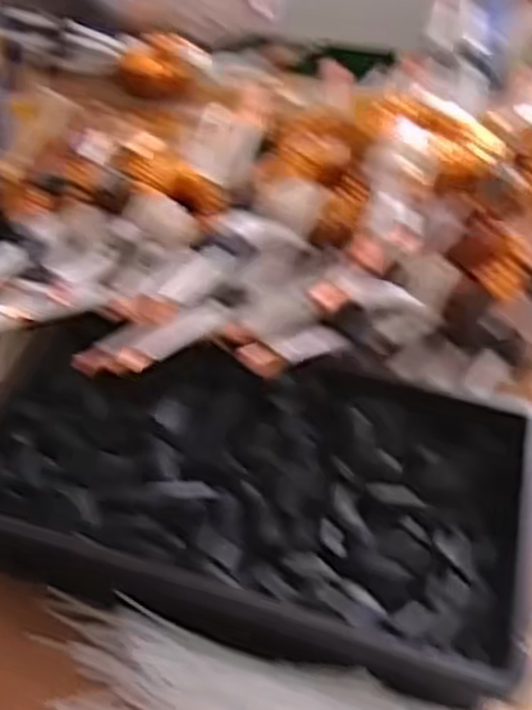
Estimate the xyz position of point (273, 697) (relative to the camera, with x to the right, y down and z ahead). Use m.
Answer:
(0.003, 0.192, 0.510)

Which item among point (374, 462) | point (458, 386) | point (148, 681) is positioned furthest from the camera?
point (458, 386)

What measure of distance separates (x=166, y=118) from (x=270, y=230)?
0.499 metres

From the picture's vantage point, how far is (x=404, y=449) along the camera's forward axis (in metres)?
0.669

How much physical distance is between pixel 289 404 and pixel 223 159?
362 mm

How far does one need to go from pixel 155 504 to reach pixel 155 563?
4.0 centimetres

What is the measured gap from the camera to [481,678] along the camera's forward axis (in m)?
0.515

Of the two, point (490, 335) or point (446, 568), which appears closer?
point (446, 568)

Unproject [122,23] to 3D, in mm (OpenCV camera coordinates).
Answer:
(-197, -450, 1241)

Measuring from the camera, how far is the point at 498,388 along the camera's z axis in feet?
2.519

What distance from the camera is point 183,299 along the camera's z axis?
0.654 meters

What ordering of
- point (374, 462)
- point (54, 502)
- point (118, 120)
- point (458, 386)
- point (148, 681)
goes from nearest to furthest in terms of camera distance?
point (148, 681), point (54, 502), point (374, 462), point (458, 386), point (118, 120)

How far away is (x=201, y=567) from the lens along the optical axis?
56.8 centimetres

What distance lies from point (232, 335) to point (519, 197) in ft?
0.909

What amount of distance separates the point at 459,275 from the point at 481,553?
260 millimetres

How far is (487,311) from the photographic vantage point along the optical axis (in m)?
0.767

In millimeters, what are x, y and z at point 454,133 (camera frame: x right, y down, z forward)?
(150, -179, 773)

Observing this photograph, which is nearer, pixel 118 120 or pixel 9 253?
pixel 9 253

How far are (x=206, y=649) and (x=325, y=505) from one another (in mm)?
136

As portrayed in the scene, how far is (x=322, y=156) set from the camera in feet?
2.665

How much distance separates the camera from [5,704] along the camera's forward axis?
21.25 inches

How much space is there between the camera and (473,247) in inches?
31.54

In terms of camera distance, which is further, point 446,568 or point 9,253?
point 9,253
